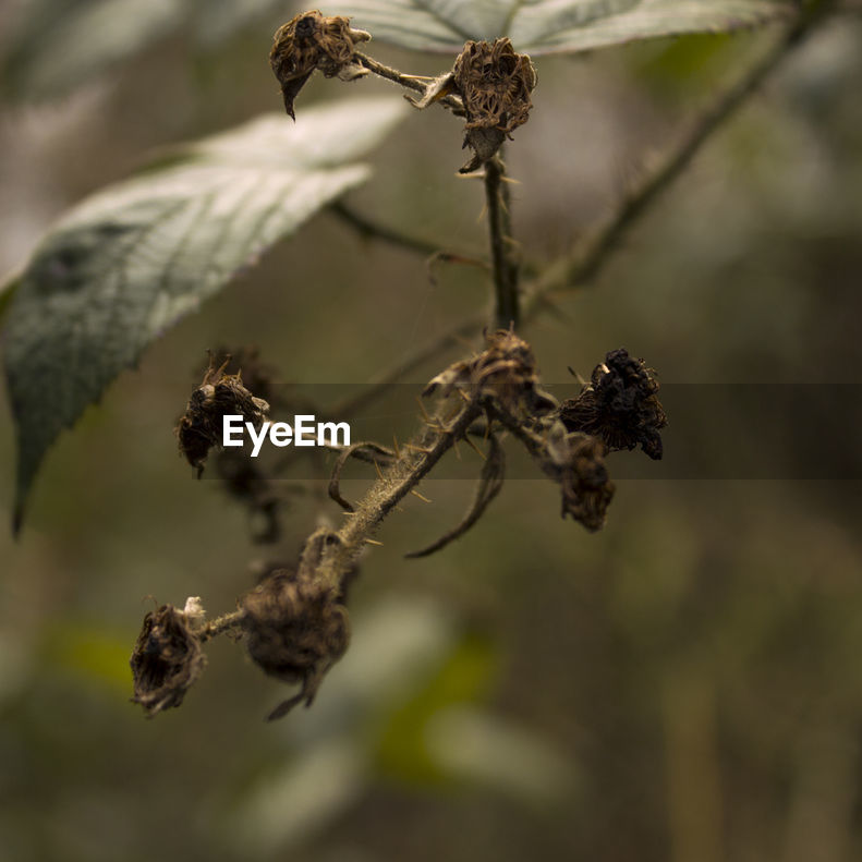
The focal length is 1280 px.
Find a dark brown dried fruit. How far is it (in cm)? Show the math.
Pixel: (294, 631)
Opposite edges: (282, 569), (306, 705)
Apparent size = √((306 − 282)² + (705 − 569)²) = 138 px
Actual size ≈ 1.2 cm
Depth = focal length × actual size / apparent size = 1280 × 1.2 / 138 = 11.1 cm
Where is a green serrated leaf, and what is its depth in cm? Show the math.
Pixel: (167, 254)
Opposite edges: (12, 388), (397, 99)
Apparent size = √((397 − 12)² + (388 − 99)²) = 481 px
Actual size ≈ 5.9 cm
Depth = focal length × actual size / apparent size = 1280 × 5.9 / 481 = 15.7 cm
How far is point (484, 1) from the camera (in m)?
0.148
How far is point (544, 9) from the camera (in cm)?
14.6
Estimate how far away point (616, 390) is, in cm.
12.4
